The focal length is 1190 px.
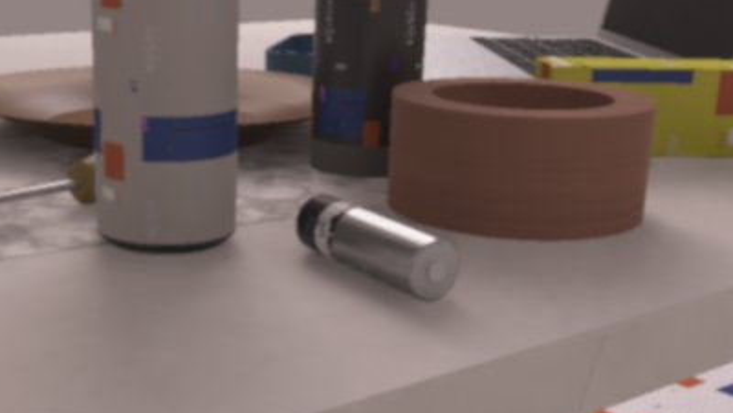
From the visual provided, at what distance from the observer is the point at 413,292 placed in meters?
0.384

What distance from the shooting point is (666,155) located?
2.096ft

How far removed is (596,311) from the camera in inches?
15.29

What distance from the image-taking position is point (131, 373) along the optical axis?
1.042ft

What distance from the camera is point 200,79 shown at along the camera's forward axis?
413 mm

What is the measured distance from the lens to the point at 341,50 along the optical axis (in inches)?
21.74

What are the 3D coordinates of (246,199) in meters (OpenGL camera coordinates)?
(-0.052, 0.003, -0.514)

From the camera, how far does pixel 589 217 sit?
18.50 inches

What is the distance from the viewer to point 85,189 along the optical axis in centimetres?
48.3

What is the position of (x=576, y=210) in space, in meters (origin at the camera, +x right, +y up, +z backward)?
(0.080, -0.002, -0.467)

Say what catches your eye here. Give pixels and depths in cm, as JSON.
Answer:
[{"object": "bottle", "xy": [367, 22], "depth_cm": 54.6}, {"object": "battery", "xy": [378, 246], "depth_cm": 39.6}]
